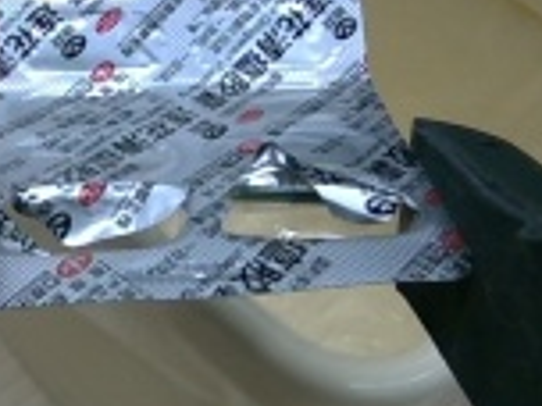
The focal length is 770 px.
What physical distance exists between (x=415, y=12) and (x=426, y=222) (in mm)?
194

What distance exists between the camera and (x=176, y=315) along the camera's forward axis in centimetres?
15.6

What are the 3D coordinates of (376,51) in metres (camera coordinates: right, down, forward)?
(0.037, -0.055, 0.286)

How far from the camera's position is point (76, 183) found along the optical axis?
8.4 centimetres

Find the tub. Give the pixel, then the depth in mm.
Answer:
(522,33), 246 mm

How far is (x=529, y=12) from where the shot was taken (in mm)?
242

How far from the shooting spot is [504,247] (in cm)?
7.9

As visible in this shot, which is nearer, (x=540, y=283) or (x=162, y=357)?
(x=540, y=283)

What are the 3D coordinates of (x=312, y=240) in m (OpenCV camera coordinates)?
(0.004, 0.004, 0.080)

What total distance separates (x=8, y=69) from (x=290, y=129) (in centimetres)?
3.7

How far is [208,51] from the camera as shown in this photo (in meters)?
0.099

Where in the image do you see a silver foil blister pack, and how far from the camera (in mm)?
(176,73), 98 mm

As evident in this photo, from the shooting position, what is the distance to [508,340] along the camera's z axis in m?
0.080

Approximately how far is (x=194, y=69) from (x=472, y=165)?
35 mm

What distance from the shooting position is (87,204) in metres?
0.082

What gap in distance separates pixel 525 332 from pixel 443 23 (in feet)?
0.655

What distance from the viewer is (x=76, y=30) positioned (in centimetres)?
9.6

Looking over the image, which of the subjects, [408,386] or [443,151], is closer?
[443,151]

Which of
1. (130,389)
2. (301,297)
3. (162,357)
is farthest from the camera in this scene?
(301,297)
